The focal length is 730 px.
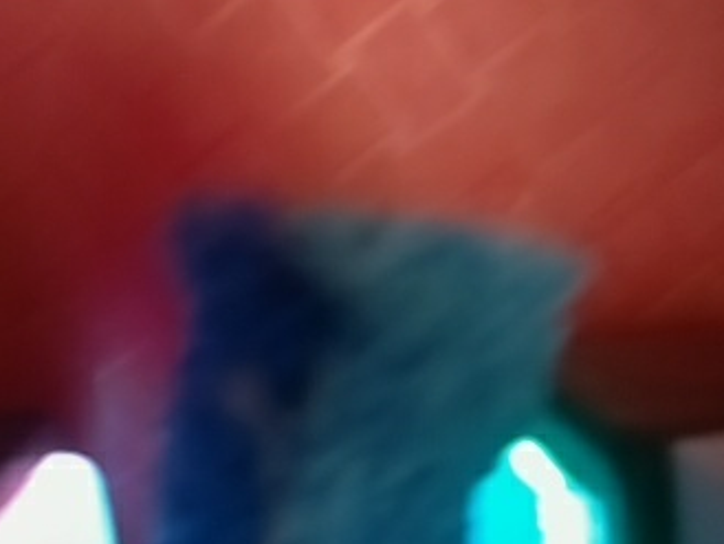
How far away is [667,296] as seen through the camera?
0.236 feet

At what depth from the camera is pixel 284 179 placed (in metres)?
0.06

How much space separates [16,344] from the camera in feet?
0.20

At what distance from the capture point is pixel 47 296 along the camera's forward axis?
0.06 m

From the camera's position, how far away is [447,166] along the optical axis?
0.07 meters

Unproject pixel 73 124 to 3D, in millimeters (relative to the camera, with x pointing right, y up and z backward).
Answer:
(-24, 12, -59)

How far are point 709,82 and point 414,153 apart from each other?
0.095ft

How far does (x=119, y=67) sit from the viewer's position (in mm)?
58

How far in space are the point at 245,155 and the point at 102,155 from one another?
0.040 ft

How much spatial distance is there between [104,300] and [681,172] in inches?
2.13

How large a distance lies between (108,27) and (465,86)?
31 mm

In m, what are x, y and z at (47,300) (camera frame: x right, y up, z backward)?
(-0.027, -0.003, -0.061)

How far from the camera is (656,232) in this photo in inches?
2.77

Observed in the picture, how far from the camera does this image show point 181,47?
0.194ft

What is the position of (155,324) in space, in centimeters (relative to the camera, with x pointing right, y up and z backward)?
(-1.8, -0.5, -6.2)

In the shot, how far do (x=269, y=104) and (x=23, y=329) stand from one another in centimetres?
2.9

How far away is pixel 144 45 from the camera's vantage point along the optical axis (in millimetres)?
58
